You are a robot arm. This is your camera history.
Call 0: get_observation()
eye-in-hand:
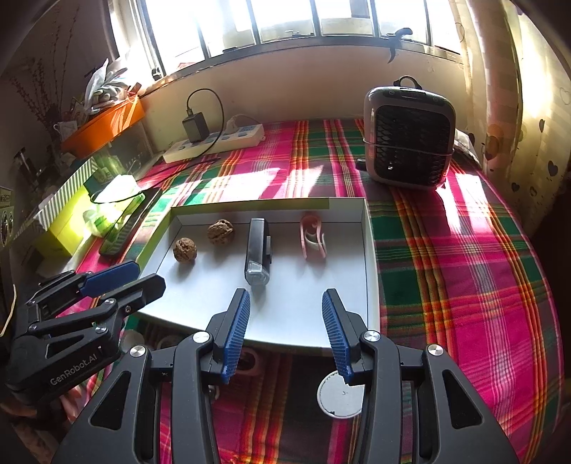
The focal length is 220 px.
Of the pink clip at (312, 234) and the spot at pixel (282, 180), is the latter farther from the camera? Yep
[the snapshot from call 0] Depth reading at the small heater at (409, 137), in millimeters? The small heater at (409, 137) lies at roughly 205 millimeters from the camera.
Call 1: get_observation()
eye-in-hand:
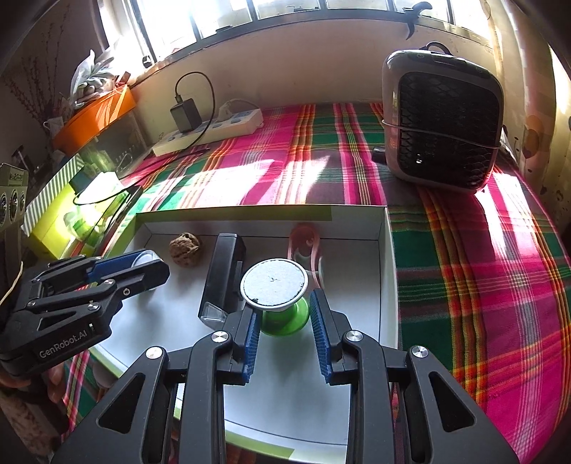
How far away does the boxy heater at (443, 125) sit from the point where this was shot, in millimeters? Measured from the camera, the boxy heater at (443, 125) is 126 millimeters away.
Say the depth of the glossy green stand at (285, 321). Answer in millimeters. The glossy green stand at (285, 321) is at a depth of 114 millimeters.
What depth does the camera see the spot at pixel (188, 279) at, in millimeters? The spot at pixel (188, 279) appears at a camera distance of 172 millimeters.
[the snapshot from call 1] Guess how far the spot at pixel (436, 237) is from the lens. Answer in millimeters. The spot at pixel (436, 237) is at a depth of 148 millimeters.
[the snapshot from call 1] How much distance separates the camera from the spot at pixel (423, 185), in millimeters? Seen from the camera, the spot at pixel (423, 185) lies at a depth of 182 millimeters.
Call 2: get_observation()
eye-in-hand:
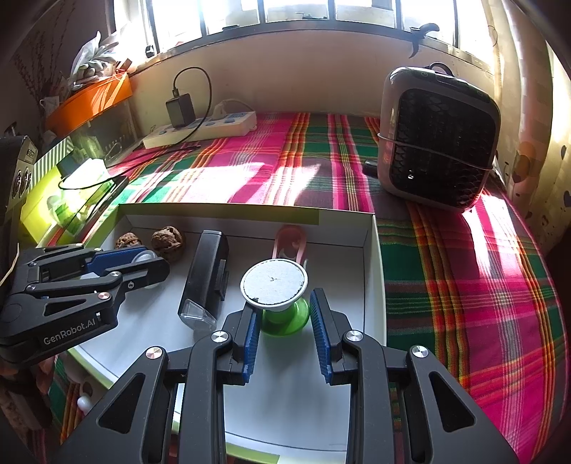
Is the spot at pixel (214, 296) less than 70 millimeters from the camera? Nope
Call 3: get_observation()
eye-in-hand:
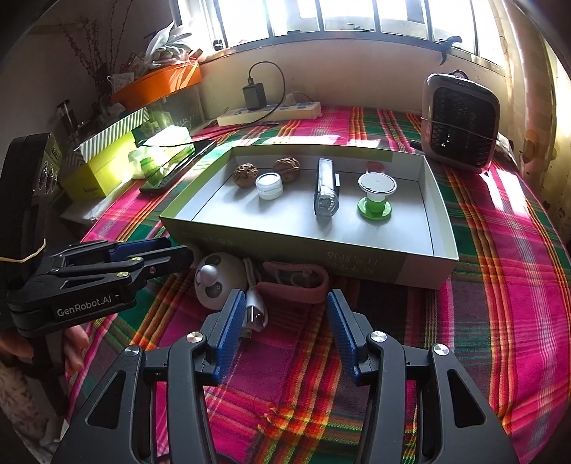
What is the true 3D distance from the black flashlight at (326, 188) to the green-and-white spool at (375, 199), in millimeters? The estimated distance from the green-and-white spool at (375, 199) to the black flashlight at (326, 188) is 44 millimeters.
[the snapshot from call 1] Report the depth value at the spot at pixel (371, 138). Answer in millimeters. The spot at pixel (371, 138) lies at roughly 267 millimeters from the camera.
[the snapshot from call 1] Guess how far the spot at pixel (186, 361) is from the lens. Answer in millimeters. The camera is separated from the spot at pixel (186, 361) by 67 millimeters.
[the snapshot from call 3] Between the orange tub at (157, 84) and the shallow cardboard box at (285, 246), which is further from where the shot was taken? Measured from the camera, the farther of the shallow cardboard box at (285, 246) and the orange tub at (157, 84) is the orange tub.
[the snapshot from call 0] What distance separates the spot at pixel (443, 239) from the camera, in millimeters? The distance from the camera to the spot at pixel (443, 239) is 201 millimeters.
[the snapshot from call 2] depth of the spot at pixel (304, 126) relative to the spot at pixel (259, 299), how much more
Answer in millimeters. Relative to the camera, the spot at pixel (304, 126) is deeper than the spot at pixel (259, 299) by 255 millimeters.
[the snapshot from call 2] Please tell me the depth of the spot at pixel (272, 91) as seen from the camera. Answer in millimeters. In camera coordinates, the spot at pixel (272, 91) has a depth of 394 millimeters.
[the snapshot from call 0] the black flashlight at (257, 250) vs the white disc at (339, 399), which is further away Given the black flashlight at (257, 250) and the white disc at (339, 399), the farther one from the lens is the black flashlight.
